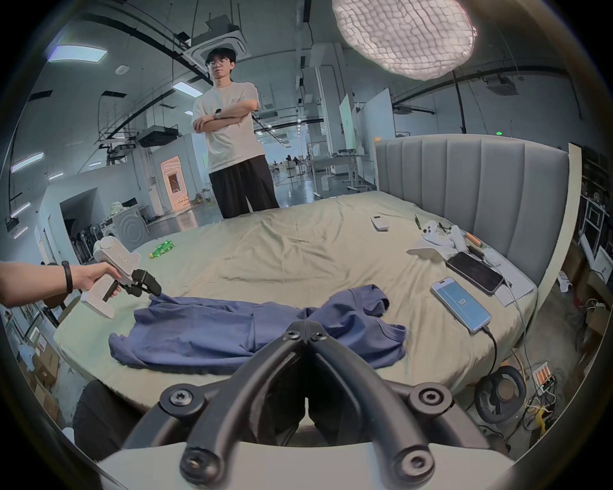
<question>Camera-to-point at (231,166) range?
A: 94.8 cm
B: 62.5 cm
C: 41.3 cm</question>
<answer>A</answer>
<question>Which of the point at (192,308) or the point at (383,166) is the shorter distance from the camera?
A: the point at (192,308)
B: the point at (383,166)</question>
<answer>A</answer>
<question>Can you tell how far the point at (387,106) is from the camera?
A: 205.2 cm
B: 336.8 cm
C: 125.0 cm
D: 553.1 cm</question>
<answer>A</answer>
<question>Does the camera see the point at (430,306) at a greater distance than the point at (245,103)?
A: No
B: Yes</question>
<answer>A</answer>
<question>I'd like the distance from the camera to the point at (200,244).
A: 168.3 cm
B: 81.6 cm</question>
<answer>B</answer>
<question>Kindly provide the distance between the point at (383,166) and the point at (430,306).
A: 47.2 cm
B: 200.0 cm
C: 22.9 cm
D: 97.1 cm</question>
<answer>D</answer>
